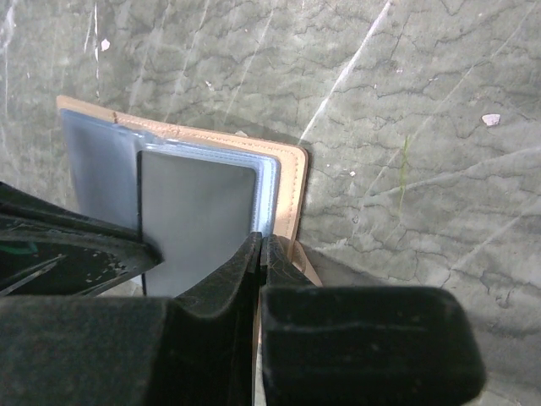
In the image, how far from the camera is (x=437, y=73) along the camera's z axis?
0.347ft

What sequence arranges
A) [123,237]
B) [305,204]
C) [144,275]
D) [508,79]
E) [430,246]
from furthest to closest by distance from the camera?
[144,275] > [123,237] > [305,204] > [430,246] > [508,79]

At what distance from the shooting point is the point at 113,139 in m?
0.18

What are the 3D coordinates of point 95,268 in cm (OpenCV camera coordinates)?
(-8.8, 3.3, 15.9)

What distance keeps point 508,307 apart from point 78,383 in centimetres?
12.5

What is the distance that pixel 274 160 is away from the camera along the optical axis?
0.14 metres

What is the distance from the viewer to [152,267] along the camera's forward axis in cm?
18.3

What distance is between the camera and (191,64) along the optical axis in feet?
0.53

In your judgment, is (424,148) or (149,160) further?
(149,160)

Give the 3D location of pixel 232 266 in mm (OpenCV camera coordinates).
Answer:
(-14, 20, 101)

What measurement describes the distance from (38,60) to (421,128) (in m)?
0.27

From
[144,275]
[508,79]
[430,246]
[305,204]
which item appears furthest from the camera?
[144,275]

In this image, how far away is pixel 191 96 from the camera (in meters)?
0.17

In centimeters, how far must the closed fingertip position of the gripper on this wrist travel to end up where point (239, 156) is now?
3.9

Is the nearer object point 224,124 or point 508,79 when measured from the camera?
point 508,79

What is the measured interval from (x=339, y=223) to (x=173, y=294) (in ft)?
0.36

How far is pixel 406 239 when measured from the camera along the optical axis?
12.3 cm

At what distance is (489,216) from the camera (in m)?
0.11

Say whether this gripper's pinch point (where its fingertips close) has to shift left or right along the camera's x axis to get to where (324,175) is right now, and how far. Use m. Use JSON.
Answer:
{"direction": "right", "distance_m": 0.022}

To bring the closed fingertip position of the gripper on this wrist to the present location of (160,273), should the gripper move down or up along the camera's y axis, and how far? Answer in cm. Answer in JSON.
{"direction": "down", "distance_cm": 2.5}

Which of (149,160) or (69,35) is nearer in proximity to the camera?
(149,160)

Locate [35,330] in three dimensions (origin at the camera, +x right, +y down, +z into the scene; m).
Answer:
(-0.023, 0.013, 0.032)

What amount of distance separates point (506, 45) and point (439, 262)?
7.1 cm

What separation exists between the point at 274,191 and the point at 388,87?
0.06 m

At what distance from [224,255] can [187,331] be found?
0.438 feet

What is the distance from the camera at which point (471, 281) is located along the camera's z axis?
0.372 feet

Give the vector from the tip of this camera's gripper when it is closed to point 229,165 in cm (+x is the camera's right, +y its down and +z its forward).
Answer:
(-1.9, -3.3, 0.3)
